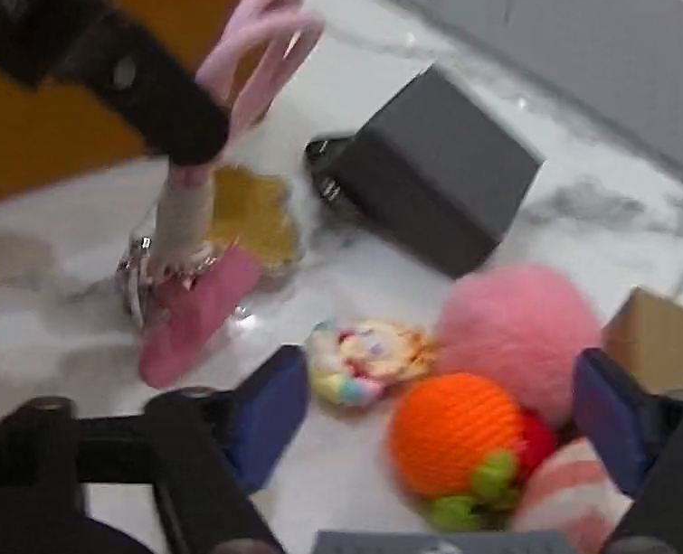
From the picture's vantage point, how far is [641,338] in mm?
207

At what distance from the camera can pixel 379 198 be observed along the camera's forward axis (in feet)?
0.92

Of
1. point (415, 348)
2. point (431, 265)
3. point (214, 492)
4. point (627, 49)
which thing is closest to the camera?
point (214, 492)

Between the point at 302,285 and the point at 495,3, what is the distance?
3.862ft

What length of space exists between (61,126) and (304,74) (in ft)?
0.52

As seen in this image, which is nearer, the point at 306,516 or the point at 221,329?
the point at 306,516

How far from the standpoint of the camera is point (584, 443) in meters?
0.18

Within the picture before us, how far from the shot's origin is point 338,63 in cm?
38.9

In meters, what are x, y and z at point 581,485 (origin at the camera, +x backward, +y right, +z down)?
(-0.165, 0.061, 0.056)

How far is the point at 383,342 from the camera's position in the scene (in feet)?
0.77

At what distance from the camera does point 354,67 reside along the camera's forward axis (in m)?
0.39

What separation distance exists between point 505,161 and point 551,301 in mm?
97

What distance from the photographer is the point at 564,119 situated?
1.337 feet

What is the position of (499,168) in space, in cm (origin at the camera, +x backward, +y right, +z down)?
(-29.1, 6.9, -4.8)

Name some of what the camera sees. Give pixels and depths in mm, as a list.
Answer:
- orange knitted ball [461,433]: 197 mm
- pink pom-pom [520,333]: 214 mm

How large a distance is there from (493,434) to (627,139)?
3.969ft

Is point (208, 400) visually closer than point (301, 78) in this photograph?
Yes

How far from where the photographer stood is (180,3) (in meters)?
0.25
